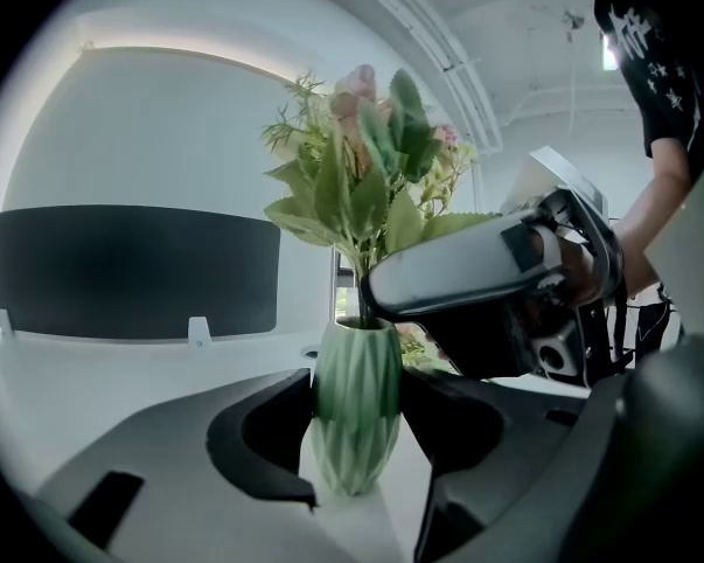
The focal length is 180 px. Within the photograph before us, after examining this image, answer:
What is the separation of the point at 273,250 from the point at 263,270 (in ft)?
0.155

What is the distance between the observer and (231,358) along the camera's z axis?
0.824ft

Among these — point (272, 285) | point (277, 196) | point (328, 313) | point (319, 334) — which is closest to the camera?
point (272, 285)

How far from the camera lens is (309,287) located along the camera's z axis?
0.611 meters

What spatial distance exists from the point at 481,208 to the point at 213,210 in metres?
2.519

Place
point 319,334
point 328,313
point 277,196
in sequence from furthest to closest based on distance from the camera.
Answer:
point 328,313 → point 277,196 → point 319,334

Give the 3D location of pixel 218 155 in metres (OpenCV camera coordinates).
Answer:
(-0.390, -0.369, 0.380)

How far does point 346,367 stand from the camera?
0.071 metres

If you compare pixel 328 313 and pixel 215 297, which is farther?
pixel 328 313

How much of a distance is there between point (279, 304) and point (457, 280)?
1.808 ft

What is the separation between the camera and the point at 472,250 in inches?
2.38

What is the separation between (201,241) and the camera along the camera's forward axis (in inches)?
10.20

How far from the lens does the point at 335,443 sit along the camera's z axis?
0.068m

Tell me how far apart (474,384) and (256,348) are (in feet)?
1.143

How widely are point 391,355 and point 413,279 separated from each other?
3.6 cm

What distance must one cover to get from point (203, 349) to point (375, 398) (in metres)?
0.343

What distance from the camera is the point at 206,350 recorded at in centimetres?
25.2

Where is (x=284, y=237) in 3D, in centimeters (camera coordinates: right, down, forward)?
(-21.8, -14.1, 53.9)

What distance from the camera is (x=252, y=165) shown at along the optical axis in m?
0.450

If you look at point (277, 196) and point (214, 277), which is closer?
point (214, 277)

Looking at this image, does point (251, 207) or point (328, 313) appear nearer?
point (251, 207)

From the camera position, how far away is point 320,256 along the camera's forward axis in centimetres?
63.4

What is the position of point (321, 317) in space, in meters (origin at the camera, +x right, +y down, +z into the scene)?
(-0.114, 0.134, 0.648)
